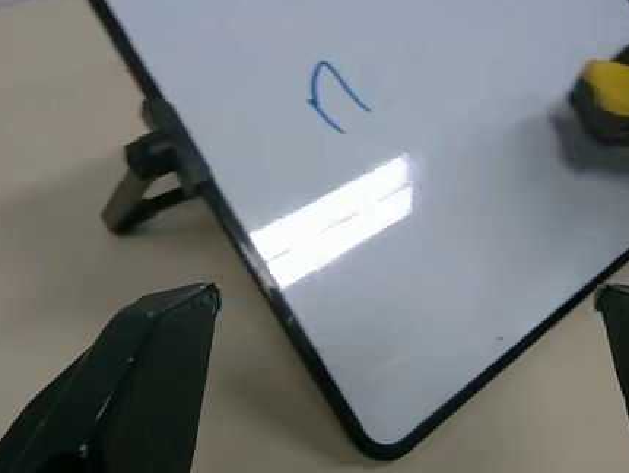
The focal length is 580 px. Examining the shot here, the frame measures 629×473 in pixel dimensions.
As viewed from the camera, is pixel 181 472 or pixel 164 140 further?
pixel 164 140

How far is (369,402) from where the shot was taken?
0.611 feet

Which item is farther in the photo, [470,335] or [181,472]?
[470,335]

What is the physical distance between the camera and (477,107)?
9.64 inches

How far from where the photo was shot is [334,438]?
0.213 meters

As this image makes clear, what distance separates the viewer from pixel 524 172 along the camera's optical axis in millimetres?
243

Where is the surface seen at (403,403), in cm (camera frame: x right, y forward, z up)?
(3.0, 19.0, -5.6)

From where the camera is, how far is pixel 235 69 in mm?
208

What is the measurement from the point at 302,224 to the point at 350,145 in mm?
38

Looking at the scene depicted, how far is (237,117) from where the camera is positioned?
20.3 cm

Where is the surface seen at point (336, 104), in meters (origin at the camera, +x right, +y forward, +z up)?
(0.009, 0.219, 0.050)

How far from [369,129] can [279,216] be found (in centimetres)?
5.3

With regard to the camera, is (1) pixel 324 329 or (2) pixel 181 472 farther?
(1) pixel 324 329

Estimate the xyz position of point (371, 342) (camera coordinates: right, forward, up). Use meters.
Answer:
(0.019, 0.194, -0.036)

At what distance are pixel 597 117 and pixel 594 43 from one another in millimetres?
90

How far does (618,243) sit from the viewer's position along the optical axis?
24.9 cm

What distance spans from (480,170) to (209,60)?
0.114 meters

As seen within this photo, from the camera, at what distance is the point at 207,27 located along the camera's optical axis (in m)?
0.210

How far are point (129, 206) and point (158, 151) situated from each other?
0.246ft

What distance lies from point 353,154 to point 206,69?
60 mm

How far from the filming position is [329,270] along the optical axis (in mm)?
197
